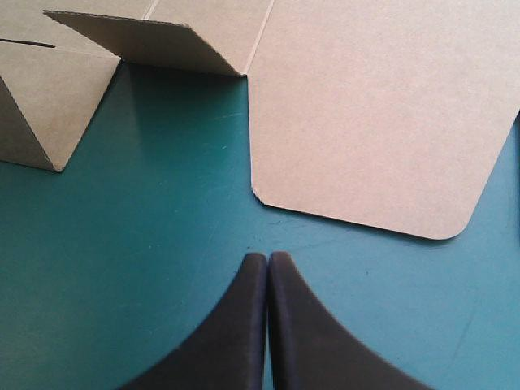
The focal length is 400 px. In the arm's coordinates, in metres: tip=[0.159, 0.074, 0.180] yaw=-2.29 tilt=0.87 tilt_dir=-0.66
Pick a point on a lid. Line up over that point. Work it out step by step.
Lid: at (383, 105)
Spot straight below the gripper: (272, 331)
Offset right in the picture: about 0.074 m
Offset up in the picture: about 0.140 m
Picture right, in the arm's axes = (cos(yaw), sin(yaw)) = (cos(-2.29), sin(-2.29)) = (-0.659, -0.752)
Picture up, in the arm's axes = (-sin(yaw), cos(yaw)) = (0.752, -0.659)
Move = offset right * picture right + offset up * picture up = 0.074 * (-0.659, -0.752) + 0.140 * (0.752, -0.659) = (0.057, -0.148) m
Goal = tip + move = (0.159, 0.074) + (0.057, -0.148) = (0.216, -0.074) m
Distance to move = sqrt(0.057^2 + (-0.148)^2) = 0.159 m
Already lined up (within 0.02 m)? 0.159 >= 0.02, so no
